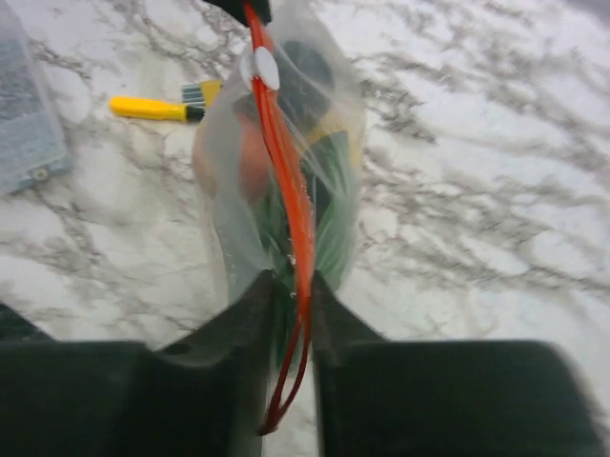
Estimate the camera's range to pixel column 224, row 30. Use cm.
Approx. 45.1 cm
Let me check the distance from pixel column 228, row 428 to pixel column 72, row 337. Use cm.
Approx. 32.7 cm
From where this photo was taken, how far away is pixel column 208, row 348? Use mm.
Approx. 76 mm
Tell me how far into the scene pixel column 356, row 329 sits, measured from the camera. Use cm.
Approx. 8.7 cm
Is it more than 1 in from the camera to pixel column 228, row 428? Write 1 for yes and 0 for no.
1
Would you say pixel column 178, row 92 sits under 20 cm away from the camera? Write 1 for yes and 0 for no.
0
